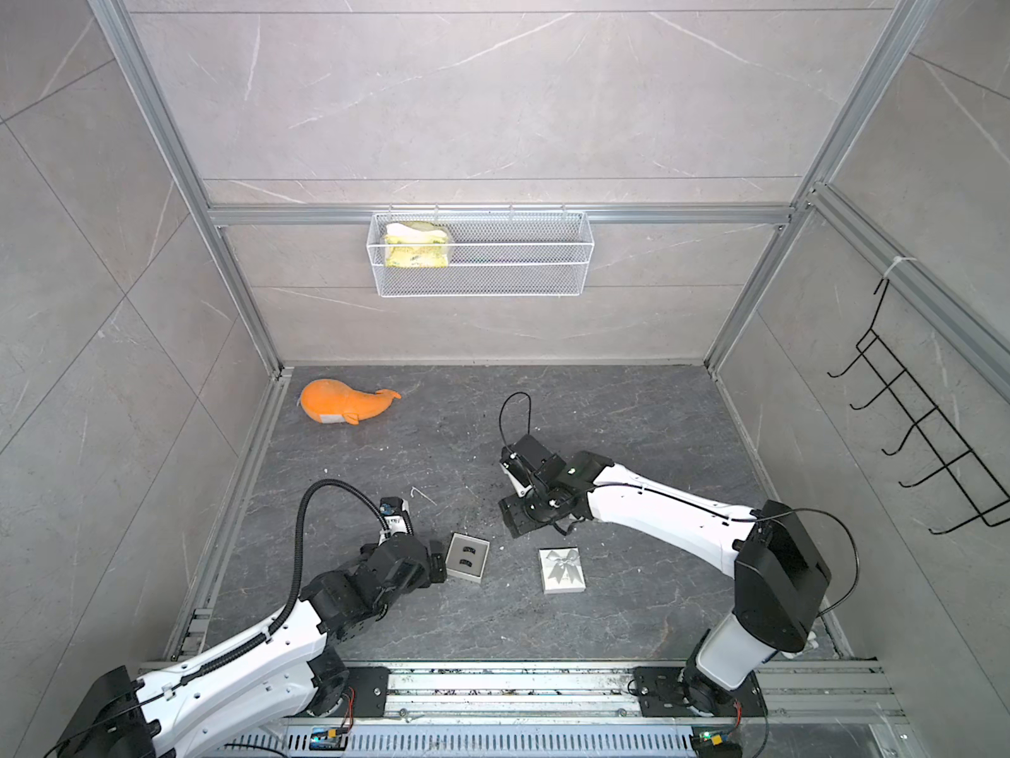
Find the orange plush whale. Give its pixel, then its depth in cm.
(331, 402), 105.6 cm
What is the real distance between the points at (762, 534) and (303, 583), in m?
0.761
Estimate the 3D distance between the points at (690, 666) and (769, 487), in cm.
56.9
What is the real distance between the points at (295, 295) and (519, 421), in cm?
61.4
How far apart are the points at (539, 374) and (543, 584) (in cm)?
55.1
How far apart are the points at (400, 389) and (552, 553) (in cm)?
55.9
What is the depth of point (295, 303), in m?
1.110
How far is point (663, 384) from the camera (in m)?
1.189
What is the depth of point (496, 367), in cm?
122.8
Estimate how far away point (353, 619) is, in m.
0.566
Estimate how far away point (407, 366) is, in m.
1.236
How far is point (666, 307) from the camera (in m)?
1.135
